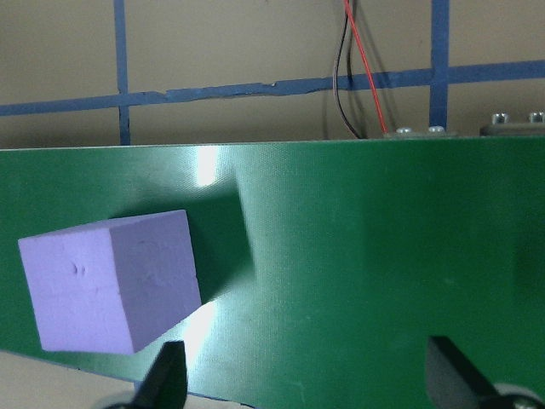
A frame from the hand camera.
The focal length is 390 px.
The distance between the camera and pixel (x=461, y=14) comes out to 232 millimetres.
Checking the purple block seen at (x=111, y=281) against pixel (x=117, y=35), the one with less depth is the purple block seen at (x=111, y=281).
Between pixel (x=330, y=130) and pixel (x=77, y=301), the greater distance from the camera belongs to pixel (x=330, y=130).
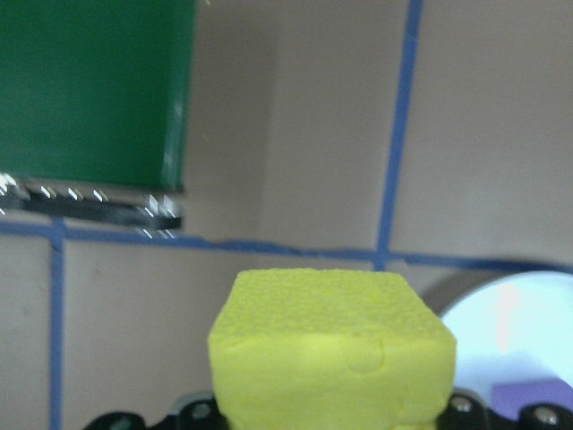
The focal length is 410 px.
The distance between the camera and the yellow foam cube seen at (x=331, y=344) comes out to 102 millimetres.
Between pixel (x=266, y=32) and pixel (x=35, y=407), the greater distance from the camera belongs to pixel (x=35, y=407).
